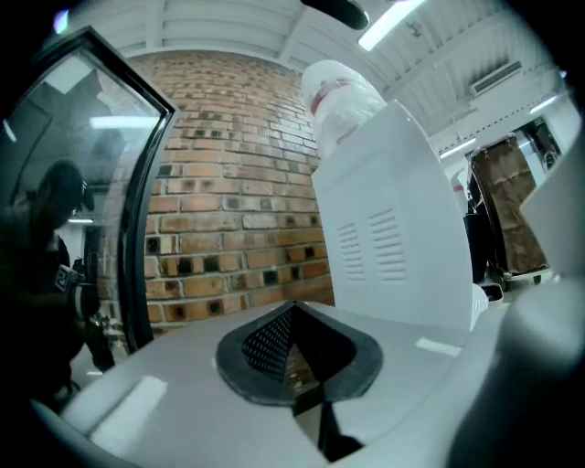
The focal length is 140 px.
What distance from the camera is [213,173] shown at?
0.395 metres

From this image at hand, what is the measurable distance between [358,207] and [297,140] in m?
0.552

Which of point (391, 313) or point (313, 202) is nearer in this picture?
point (391, 313)

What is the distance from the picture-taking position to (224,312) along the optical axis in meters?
0.325

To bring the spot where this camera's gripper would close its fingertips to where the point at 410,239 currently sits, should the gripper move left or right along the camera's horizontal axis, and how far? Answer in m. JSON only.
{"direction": "right", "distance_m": 0.168}

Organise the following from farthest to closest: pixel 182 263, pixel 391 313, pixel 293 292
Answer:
pixel 293 292 > pixel 182 263 > pixel 391 313

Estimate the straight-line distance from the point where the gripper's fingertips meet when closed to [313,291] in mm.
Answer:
383

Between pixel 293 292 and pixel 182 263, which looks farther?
pixel 293 292

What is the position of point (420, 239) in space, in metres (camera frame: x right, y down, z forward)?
(0.182, 0.007, 0.154)

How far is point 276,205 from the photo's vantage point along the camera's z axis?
470 millimetres

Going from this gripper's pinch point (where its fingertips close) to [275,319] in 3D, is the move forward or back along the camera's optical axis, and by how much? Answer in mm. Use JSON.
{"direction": "back", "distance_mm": 31}

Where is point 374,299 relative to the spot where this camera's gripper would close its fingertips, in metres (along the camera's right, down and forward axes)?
(0.147, 0.069, 0.111)

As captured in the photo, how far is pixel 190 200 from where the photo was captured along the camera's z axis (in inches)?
13.72

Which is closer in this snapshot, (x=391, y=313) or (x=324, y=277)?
(x=391, y=313)

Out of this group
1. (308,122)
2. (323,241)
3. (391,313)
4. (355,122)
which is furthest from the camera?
(308,122)

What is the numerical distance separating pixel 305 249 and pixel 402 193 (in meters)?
0.353

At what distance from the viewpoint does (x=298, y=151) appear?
0.584 m

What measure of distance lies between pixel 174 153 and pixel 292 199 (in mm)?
458

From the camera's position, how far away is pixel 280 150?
53.8cm

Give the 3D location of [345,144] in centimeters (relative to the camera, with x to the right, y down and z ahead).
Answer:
(11.5, -19.3, 25.6)

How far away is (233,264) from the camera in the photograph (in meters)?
0.369

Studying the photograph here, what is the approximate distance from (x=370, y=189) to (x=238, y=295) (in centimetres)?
40.9

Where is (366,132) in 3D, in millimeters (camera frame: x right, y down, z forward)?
(141, -190, 205)

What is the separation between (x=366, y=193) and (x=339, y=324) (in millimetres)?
232

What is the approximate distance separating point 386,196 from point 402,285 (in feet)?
0.483

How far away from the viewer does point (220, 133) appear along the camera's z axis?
0.432 meters

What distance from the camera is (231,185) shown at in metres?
0.416
